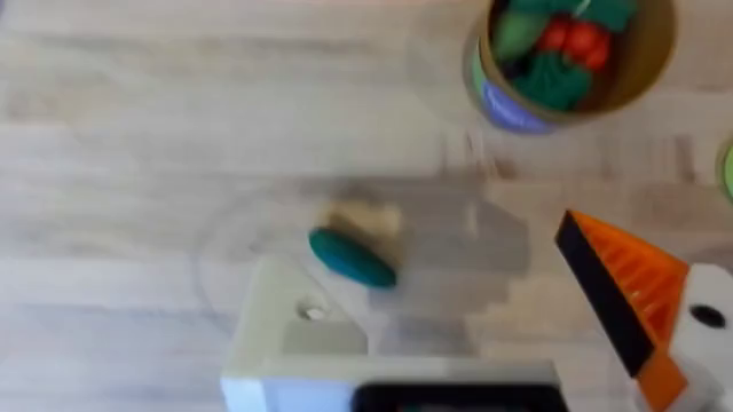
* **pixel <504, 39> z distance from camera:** 32 cm
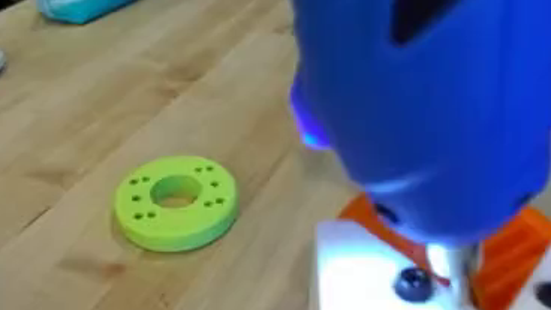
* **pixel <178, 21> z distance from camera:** 67 cm
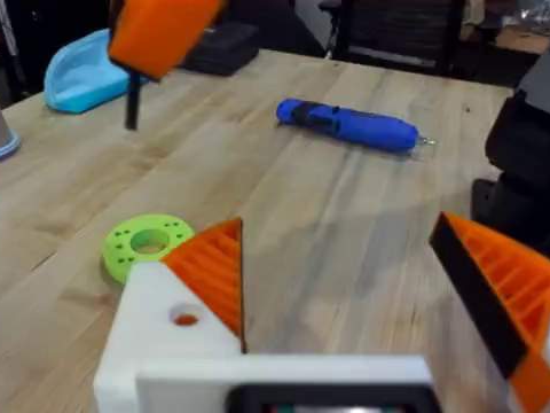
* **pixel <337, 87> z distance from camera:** 80 cm
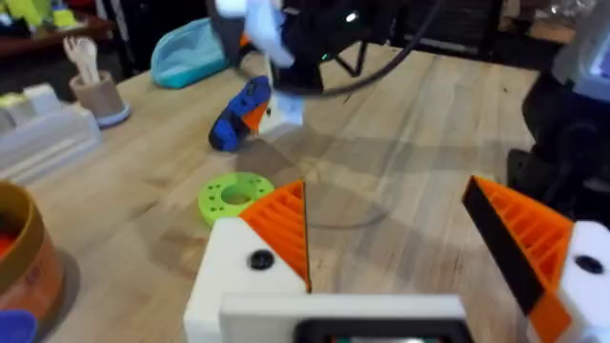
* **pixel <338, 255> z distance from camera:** 36 cm
